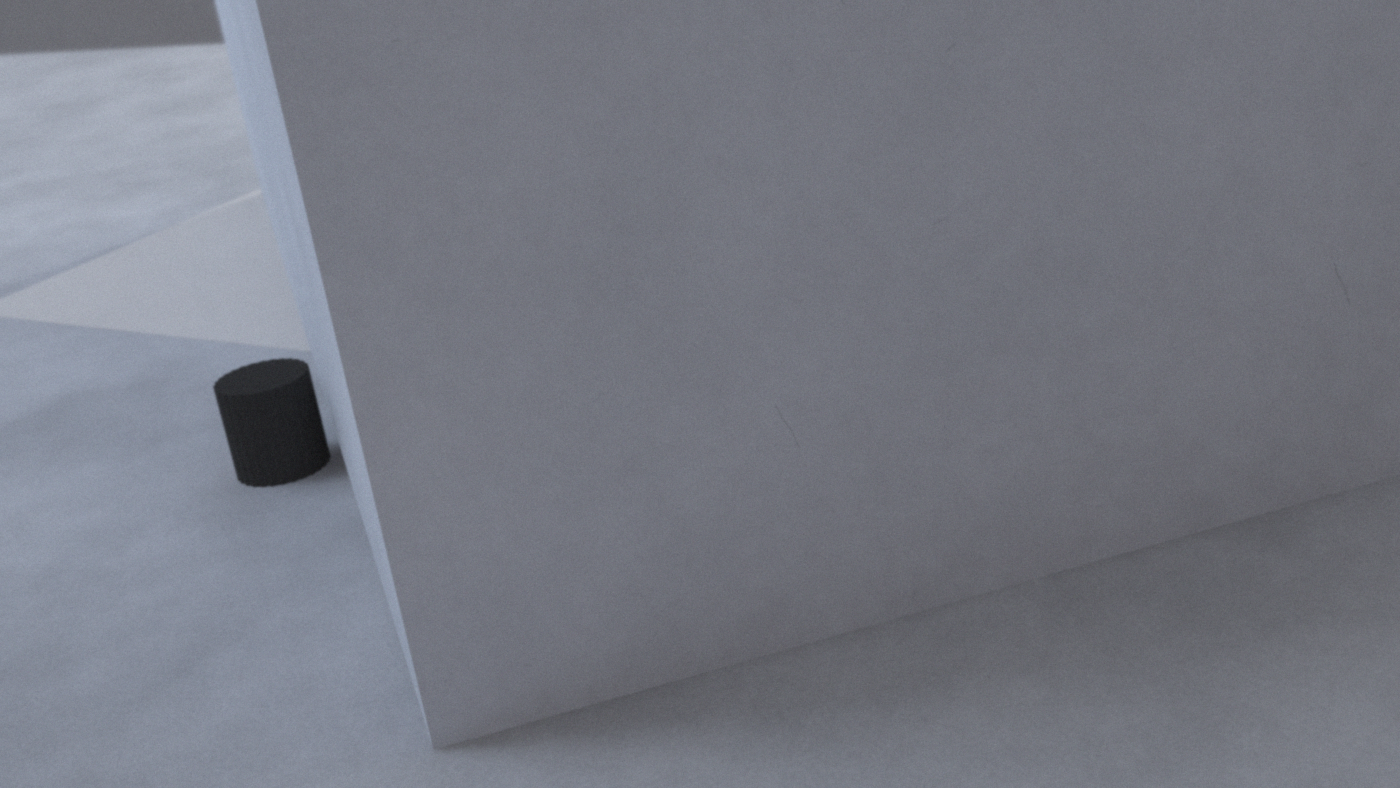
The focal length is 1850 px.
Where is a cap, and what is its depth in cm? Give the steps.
Position in the image: (272, 422)
Endpoints: (257, 362), (287, 483)
Size in pixels = sqrt((287 - 257)^2 + (483 - 362)^2) = 125 px
Real size ≈ 2.9 cm
Distance = focal length * real size / size in pixels = 1850 * 2.9 / 125 = 42.9 cm
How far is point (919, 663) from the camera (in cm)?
30.0
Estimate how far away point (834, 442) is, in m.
0.30
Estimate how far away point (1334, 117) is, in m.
0.31
